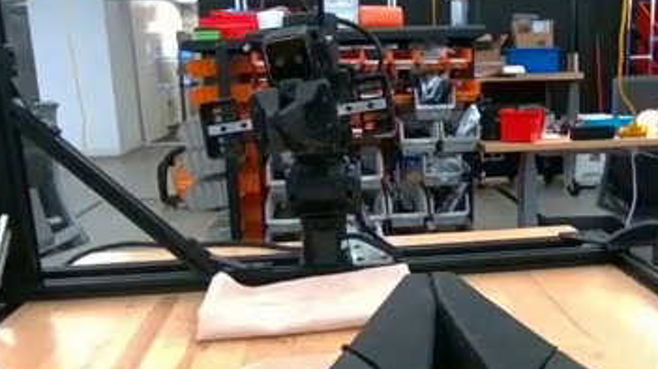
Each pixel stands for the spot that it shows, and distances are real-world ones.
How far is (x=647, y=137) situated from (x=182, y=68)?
1.864 metres

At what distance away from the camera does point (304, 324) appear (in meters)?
0.592

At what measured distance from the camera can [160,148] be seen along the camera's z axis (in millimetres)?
4925

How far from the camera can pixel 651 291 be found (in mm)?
634

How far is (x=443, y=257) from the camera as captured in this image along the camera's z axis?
74.5cm

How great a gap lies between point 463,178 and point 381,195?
0.298 m

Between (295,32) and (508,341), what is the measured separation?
1.728ft

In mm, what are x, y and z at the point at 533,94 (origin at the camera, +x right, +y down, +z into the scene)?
(1258, -553, 3677)

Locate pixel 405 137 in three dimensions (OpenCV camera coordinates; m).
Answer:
(0.270, -0.163, 2.120)

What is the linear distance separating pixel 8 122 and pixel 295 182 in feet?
1.046

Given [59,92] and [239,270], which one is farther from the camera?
[59,92]

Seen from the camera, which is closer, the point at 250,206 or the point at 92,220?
the point at 250,206

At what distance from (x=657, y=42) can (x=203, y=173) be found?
2.944 metres

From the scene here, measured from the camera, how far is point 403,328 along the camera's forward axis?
7.9 centimetres

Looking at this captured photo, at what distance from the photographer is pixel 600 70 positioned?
3.717 metres

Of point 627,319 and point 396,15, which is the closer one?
point 627,319

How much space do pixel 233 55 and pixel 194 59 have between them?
202 mm

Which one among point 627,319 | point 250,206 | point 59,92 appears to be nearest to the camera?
point 627,319

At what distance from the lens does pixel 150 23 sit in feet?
16.054

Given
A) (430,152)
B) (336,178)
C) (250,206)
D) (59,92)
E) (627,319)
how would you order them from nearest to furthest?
(627,319), (336,178), (430,152), (250,206), (59,92)

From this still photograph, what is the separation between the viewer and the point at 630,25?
12.159ft

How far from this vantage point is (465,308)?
8.6 centimetres

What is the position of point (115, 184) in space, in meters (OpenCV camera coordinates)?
(-0.241, 0.000, 0.706)
